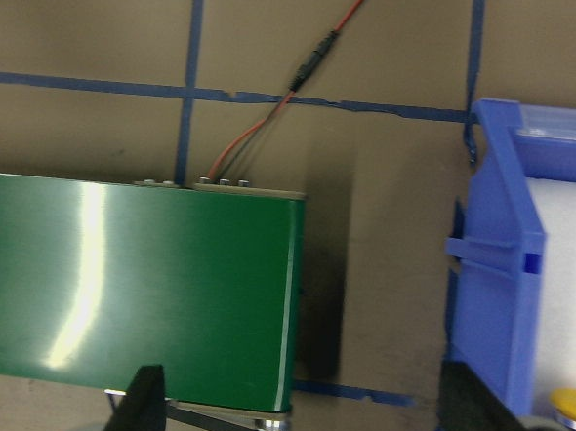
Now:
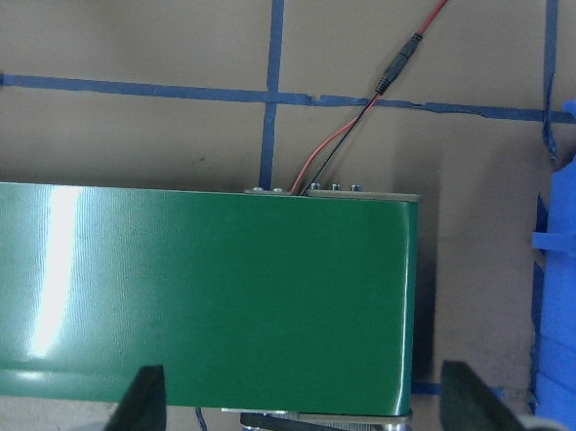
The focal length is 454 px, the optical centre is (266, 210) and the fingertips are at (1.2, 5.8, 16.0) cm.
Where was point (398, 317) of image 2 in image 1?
[281, 315]
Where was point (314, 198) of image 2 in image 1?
[200, 192]
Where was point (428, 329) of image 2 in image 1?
[335, 330]
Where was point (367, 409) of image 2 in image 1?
[249, 403]
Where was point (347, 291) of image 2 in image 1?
[230, 285]
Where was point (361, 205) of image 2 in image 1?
[245, 200]
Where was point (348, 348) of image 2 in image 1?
[230, 342]
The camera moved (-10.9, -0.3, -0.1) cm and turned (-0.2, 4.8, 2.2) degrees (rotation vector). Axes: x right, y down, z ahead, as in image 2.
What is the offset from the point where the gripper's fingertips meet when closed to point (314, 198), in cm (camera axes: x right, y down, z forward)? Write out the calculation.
In image 1: (200, 192)
Lens distortion: small
With the camera's turn undone = (200, 192) rotated by (0.2, -4.8, -2.2) degrees = (160, 193)
Disparity in x = 160 − 314 = -154 px
Pixels from centre = 160 − 266 = -106 px
Depth = (focal length × move right − pixels from centre × move ahead) / disparity = (454 × (-10.9) − (-106) × (-0.1)) / (-154) = (-4948.6 − 10.6) / (-154) = -4959.2 / (-154) = 32.2 cm
Right of the camera = (x − centre x) × depth / focal length = (314 − 266) × 32.2 / 454 = 3.4 cm
Down from the camera = (y − centre y) × depth / focal length = (198 − 210) × 32.2 / 454 = -0.9 cm
Offset = (right, down, depth) − fingertips = (3.4, -0.9, 32.2) − (1.2, 5.8, 16.0) = (2.2, -6.7, 16.2) cm
Between the fingers? no
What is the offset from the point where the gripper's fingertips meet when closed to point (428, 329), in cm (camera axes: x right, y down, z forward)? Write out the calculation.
In image 1: (335, 330)
Lens distortion: small
With the camera's turn undone = (335, 330) rotated by (0.2, -4.8, -2.2) degrees = (301, 325)
Disparity in x = 301 − 428 = -127 px
Pixels from centre = 301 − 266 = 35 px
Depth = (focal length × move right − pixels from centre × move ahead) / disparity = (454 × (-10.9) − 35 × (-0.1)) / (-127) = (-4948.6 − (-3.5)) / (-127) = -4945.1 / (-127) = 38.9 cm
Right of the camera = (x − centre x) × depth / focal length = (428 − 266) × 38.9 / 454 = 13.9 cm
Down from the camera = (y − centre y) × depth / focal length = (329 − 210) × 38.9 / 454 = 10.2 cm
Offset = (right, down, depth) − fingertips = (13.9, 10.2, 38.9) − (1.2, 5.8, 16.0) = (12.7, 4.4, 22.9) cm
Between the fingers? no
